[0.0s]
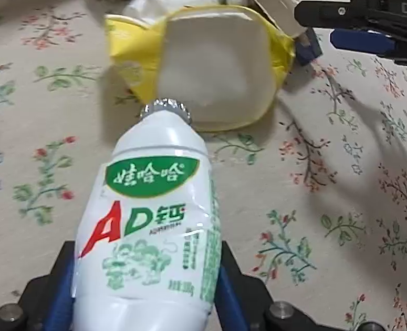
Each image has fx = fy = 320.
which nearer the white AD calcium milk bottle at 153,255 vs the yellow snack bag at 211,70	white AD calcium milk bottle
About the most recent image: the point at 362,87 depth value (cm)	29.5
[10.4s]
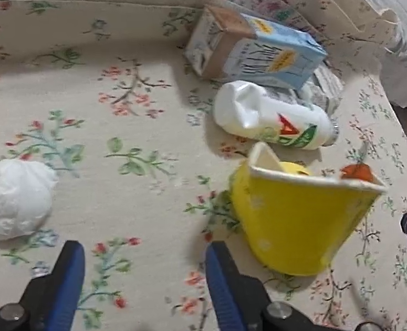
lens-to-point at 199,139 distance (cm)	22.3
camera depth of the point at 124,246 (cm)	16.5
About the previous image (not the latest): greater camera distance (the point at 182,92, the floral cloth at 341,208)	floral cloth at 341,208
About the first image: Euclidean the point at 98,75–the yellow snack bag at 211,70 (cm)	7.9
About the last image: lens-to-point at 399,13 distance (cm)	57.4
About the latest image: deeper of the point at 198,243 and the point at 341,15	point at 341,15
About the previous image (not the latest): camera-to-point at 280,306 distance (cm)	8.2
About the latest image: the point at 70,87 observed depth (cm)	19.1
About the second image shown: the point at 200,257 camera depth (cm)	18.4
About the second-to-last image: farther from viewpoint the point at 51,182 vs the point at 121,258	point at 51,182
